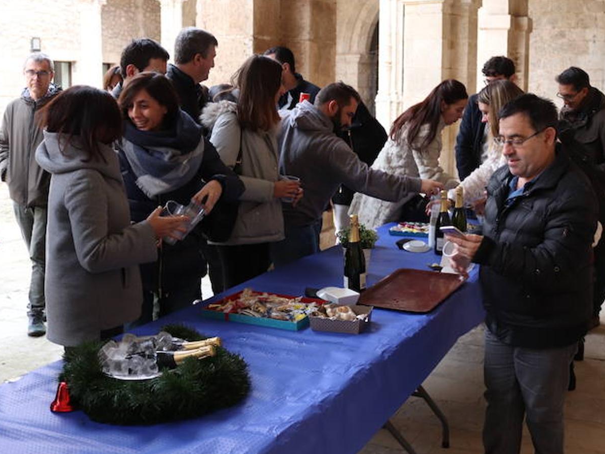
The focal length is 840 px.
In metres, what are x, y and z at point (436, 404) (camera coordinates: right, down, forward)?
(0.67, 0.89, 4.20)

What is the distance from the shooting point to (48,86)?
5231mm

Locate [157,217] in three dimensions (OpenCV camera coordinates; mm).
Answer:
(-481, -30, 2775)

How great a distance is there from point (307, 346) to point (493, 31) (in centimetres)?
1007

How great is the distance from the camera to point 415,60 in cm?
899

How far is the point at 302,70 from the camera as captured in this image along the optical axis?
20.6 feet

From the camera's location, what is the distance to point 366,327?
8.94ft

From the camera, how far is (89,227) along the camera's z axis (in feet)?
8.47

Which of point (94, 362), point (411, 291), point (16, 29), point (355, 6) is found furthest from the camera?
point (355, 6)

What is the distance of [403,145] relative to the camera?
4.92m

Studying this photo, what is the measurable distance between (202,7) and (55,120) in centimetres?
343

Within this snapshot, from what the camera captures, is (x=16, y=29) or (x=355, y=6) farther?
(x=355, y=6)

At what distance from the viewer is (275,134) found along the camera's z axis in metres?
3.99

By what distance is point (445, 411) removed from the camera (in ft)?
13.6

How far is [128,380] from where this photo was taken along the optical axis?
201 centimetres

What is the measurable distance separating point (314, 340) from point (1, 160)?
11.4ft

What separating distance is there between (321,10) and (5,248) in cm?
402

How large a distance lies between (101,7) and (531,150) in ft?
52.3

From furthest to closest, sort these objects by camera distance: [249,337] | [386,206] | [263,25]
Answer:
1. [263,25]
2. [386,206]
3. [249,337]

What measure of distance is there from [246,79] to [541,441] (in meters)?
1.92

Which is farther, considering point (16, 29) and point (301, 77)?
point (16, 29)

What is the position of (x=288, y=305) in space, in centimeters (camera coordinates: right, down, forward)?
(-5, 26, 281)

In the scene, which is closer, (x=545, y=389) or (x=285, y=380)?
(x=285, y=380)
